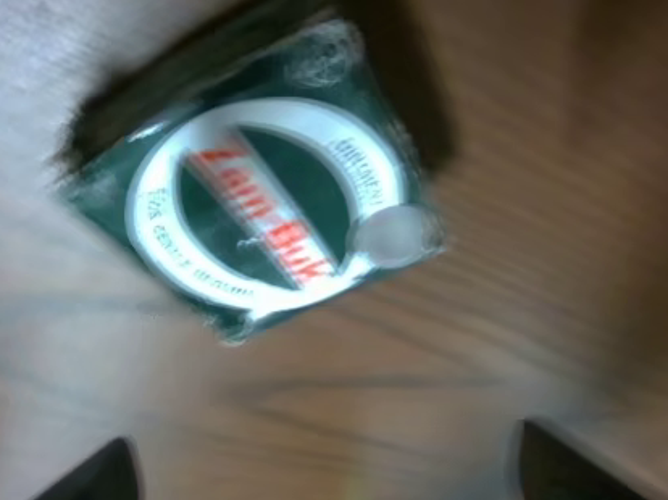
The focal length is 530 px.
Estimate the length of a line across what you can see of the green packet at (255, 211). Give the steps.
True size ≈ 6.4 cm
Opposite edges: (180, 49), (302, 310)
Size in the image = √((302 - 180)² + (310 - 49)²) = 288 px
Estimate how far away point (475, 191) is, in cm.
14.5
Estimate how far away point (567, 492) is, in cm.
7.1
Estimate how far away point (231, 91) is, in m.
0.09
